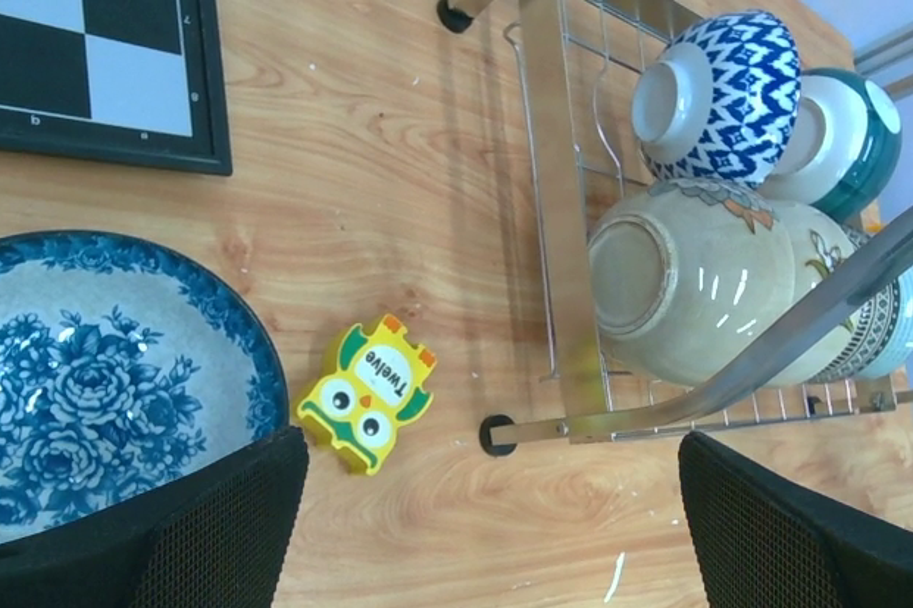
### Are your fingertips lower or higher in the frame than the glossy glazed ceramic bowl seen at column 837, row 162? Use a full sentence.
In the frame, the fingertips appear lower than the glossy glazed ceramic bowl seen at column 837, row 162.

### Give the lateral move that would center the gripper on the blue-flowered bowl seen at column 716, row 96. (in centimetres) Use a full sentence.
To be in line with the blue-flowered bowl seen at column 716, row 96, the fingertips should slide 12.1 centimetres right.

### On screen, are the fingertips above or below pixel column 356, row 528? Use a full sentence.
In the photo, the fingertips are above pixel column 356, row 528.

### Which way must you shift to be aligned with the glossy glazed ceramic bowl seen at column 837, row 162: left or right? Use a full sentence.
To bring the tool in line with the glossy glazed ceramic bowl seen at column 837, row 162, nudge it right.

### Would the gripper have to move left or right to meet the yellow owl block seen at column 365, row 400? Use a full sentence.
With respect to the fingers, the yellow owl block seen at column 365, row 400 is located on the left.

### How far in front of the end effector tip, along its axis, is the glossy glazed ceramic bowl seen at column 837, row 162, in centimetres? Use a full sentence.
The approach-axis offset between the TCP and the glossy glazed ceramic bowl seen at column 837, row 162 is 29.3 centimetres.

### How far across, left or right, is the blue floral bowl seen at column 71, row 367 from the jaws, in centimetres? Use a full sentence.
The lateral shift required before the jaws line up with the blue floral bowl seen at column 71, row 367 is 15.4 centimetres left.

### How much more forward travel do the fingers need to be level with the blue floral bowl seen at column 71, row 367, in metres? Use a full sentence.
The fingertips would come level with the blue floral bowl seen at column 71, row 367 after a forward move of 0.060 metres.

